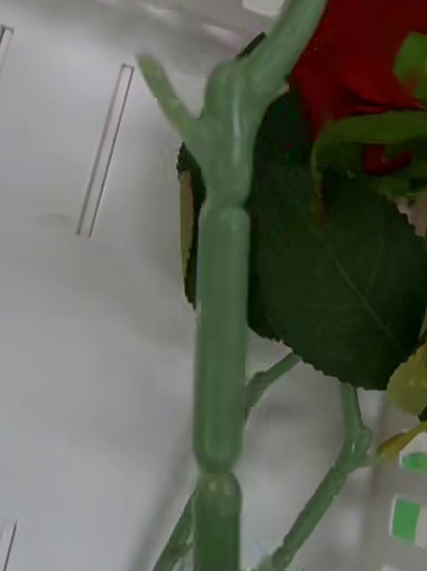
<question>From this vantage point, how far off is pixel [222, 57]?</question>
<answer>0.231 m from the camera.</answer>
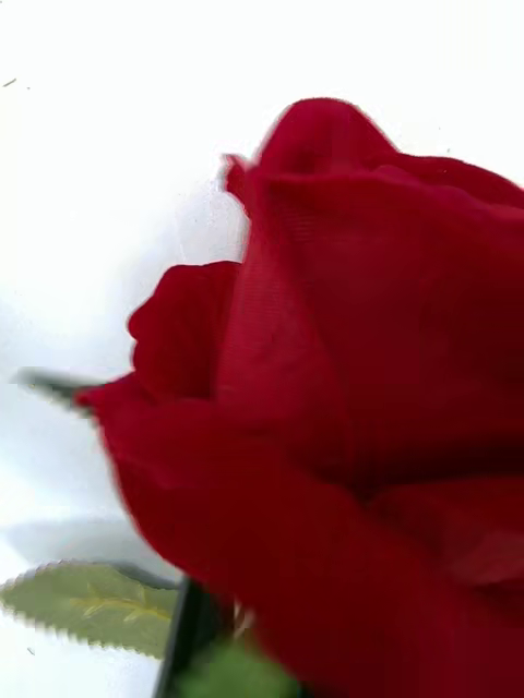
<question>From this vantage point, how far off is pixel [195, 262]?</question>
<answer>0.105 m from the camera.</answer>
